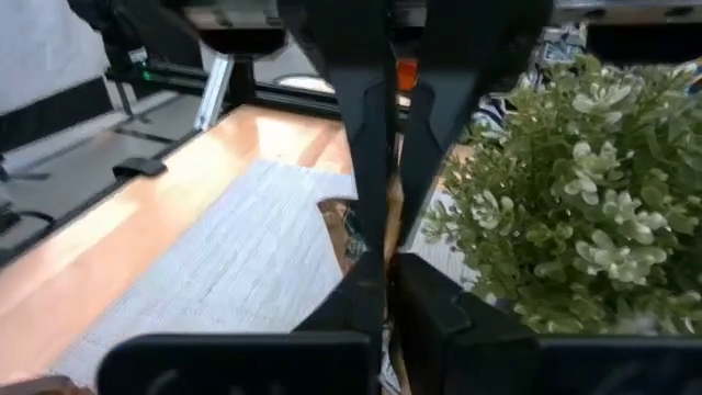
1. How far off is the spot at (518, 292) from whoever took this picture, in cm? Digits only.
17.0
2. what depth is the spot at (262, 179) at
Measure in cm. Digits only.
43.4
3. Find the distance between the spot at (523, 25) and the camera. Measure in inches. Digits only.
3.8
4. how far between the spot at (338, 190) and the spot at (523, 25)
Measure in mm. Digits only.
336
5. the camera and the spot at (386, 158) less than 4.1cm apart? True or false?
false
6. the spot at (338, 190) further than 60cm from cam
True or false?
false
